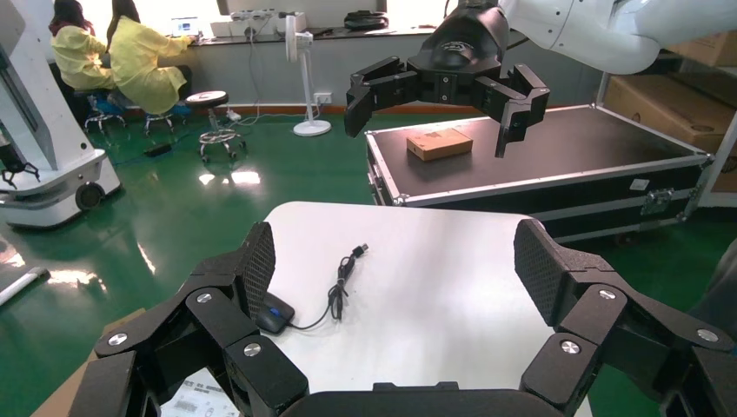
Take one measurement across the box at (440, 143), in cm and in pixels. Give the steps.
Real size ≈ 26.0 cm
Edge pixels: (410, 151), (468, 137)
Apparent size = sqrt((468 - 410)^2 + (151 - 137)^2) = 60 px
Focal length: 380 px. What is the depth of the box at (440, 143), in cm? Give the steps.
Distance from the camera = focal length * real size / apparent size = 380 * 26.0 / 60 = 164.7 cm
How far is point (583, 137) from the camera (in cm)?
177.1
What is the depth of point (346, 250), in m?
0.720
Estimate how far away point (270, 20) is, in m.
3.307
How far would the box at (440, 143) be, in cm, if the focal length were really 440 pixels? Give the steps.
Distance from the camera = focal length * real size / apparent size = 440 * 26.0 / 60 = 190.7 cm
